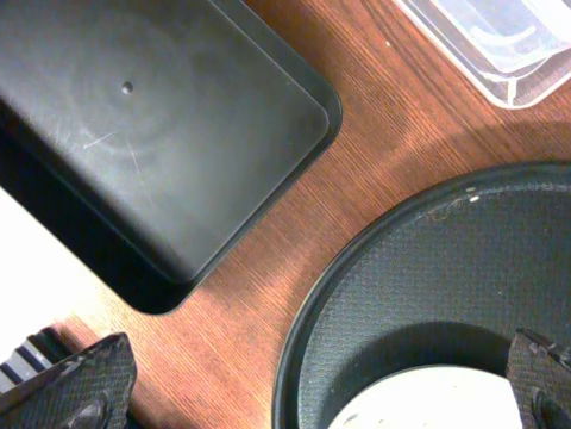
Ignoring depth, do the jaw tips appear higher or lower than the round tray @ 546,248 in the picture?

The jaw tips are lower in the picture.

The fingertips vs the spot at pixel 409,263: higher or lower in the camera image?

In the camera image, the fingertips appear lower than the spot at pixel 409,263.

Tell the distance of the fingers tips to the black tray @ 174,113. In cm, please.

22.9 centimetres away.

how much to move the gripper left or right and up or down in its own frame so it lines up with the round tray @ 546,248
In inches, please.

Shift 6.0 inches to the right and 2.5 inches down.

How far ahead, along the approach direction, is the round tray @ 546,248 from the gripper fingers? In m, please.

0.157 metres from the fingertips.

